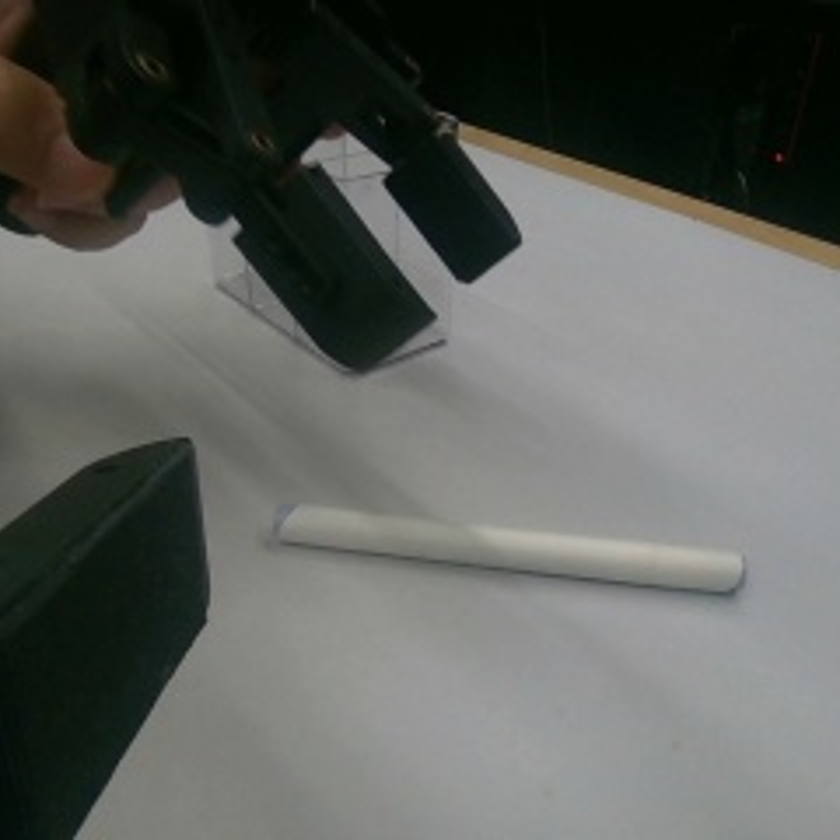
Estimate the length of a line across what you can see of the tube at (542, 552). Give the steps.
Actual size ≈ 14.6 cm
Edges: (274, 523), (743, 575)
Apparent size = √((743 − 274)² + (575 − 523)²) = 472 px
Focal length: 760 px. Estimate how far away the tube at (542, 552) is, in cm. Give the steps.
Distance = focal length × actual size ÷ apparent size = 760 × 14.6 ÷ 472 = 23.5 cm
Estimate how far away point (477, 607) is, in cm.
22.6
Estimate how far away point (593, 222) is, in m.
0.52
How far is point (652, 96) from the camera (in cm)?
224.2
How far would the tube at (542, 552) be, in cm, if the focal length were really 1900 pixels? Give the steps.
Distance = focal length × actual size ÷ apparent size = 1900 × 14.6 ÷ 472 = 58.8 cm
